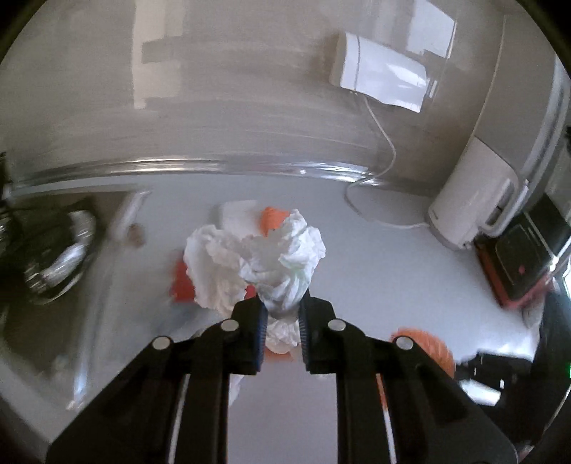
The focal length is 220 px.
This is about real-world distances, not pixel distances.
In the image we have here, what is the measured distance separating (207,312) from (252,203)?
0.216m

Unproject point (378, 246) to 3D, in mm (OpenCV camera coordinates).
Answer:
(174, 24, 370)

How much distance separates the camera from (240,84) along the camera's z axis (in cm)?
32.8

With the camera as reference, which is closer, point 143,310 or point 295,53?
point 143,310

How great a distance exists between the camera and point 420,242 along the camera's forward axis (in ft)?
1.304

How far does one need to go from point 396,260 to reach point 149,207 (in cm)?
46.0

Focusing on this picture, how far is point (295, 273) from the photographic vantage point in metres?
0.091

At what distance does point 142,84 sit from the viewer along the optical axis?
0.286 metres

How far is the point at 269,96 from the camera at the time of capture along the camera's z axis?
35.3 cm

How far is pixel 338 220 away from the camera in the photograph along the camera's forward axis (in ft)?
1.312

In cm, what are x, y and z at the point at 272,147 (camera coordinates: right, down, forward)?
(-1.9, -17.8, 43.6)

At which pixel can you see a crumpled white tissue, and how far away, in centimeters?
[271,257], 9.6 centimeters

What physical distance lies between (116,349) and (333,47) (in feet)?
1.860

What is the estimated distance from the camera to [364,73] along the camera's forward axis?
28.2 centimetres

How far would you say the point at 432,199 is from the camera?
21.16 inches

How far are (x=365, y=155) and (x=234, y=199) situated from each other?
0.313 metres

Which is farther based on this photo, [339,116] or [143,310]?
[339,116]

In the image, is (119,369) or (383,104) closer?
(119,369)
